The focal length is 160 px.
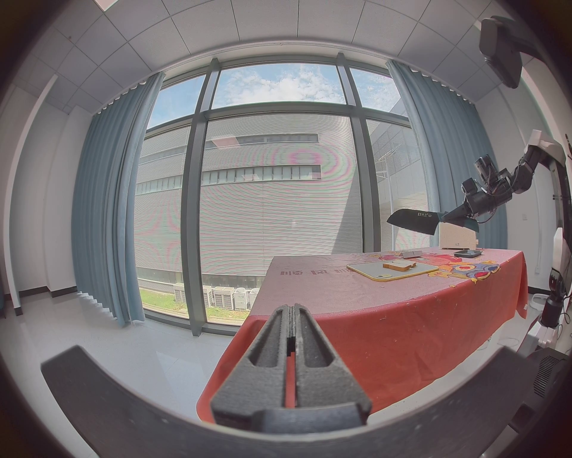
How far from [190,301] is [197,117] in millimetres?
1548

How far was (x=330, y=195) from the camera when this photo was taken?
3.959 feet

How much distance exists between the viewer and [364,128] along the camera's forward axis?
1.102 m

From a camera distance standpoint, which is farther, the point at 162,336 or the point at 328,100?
the point at 328,100

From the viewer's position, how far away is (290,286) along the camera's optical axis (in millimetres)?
337

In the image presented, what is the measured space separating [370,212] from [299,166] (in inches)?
25.84

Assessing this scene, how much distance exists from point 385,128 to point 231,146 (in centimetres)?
147.7

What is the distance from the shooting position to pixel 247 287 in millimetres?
1199

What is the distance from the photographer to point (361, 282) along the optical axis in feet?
1.101

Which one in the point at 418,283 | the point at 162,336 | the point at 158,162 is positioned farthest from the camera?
the point at 158,162

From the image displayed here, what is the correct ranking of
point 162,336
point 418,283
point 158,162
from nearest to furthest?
point 418,283 < point 162,336 < point 158,162

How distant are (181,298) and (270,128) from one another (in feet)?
5.570

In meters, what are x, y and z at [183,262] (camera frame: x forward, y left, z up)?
(1.050, 0.776, -0.269)

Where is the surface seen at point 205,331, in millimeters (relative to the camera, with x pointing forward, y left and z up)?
(1130, 703, -923)

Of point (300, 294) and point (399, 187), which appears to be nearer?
point (300, 294)

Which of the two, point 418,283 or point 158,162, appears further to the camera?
point 158,162

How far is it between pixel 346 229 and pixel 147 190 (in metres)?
1.862

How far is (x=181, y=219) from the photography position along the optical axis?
105.9 centimetres

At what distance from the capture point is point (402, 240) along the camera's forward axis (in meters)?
1.171

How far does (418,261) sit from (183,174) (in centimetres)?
153.8

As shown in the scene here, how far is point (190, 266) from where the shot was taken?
3.529 feet

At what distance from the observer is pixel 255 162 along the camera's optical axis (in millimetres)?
1212

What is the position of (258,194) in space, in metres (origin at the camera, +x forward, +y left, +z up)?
(1.209, 0.207, 0.255)
